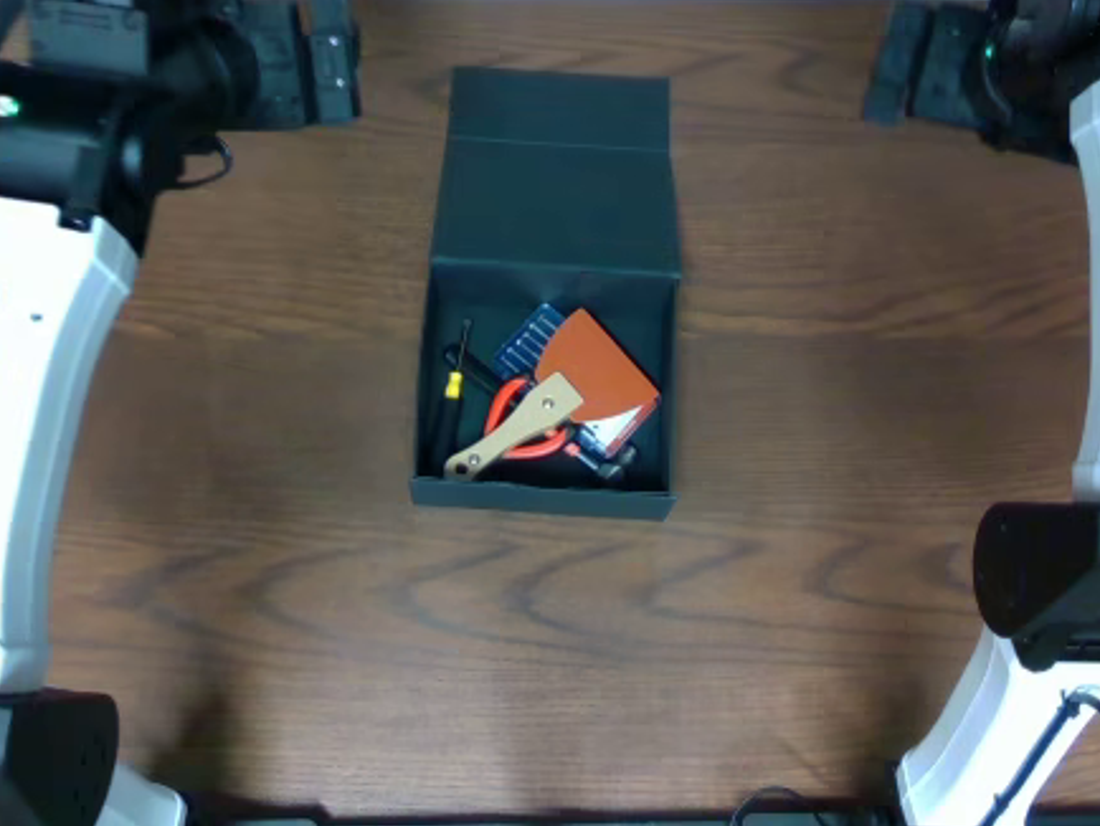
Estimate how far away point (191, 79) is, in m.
0.53
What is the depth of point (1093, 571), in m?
0.46
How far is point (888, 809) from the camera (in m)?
0.72
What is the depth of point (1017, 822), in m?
0.66
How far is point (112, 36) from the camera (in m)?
0.47
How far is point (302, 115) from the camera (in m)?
0.60
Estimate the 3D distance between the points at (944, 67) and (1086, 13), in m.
0.17
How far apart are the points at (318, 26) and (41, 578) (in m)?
0.32
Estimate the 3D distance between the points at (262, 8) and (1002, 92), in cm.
38.5
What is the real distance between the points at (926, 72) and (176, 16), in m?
0.41
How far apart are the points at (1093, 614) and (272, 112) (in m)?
0.46
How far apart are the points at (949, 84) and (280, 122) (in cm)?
37.3
